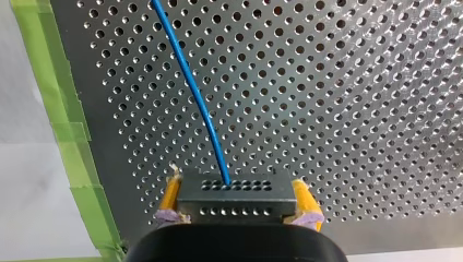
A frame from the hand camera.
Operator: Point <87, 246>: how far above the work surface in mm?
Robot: 0 mm.
